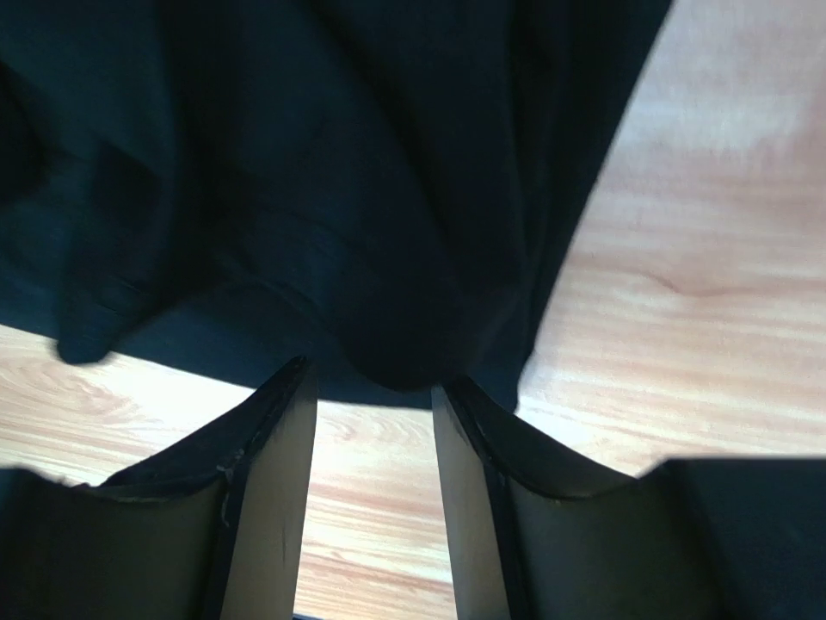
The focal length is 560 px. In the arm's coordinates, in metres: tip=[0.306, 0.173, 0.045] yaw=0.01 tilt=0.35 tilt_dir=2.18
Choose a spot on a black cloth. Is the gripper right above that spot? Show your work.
Black cloth: pixel (237, 183)
Where the gripper would land: (384, 329)
Gap right in the picture ~ -0.045 m
Gap up in the picture ~ 0.039 m
Picture right, in the arm's axes = (cos(yaw), sin(yaw)) = (cos(0.01), sin(0.01)) = (1.000, 0.010)
Picture up, in the arm's axes = (-sin(yaw), cos(yaw)) = (-0.010, 1.000)
Move = gap right * picture right + gap up * picture up = -0.045 * (1.000, 0.010) + 0.039 * (-0.010, 1.000) = (-0.045, 0.039) m
New position = tip + move = (0.306, 0.173) + (-0.045, 0.039) = (0.261, 0.212) m
Distance to move = sqrt((-0.045)**2 + 0.039**2) = 0.060 m
Lined up (within 0.02 m)? 0.060 >= 0.02, so no
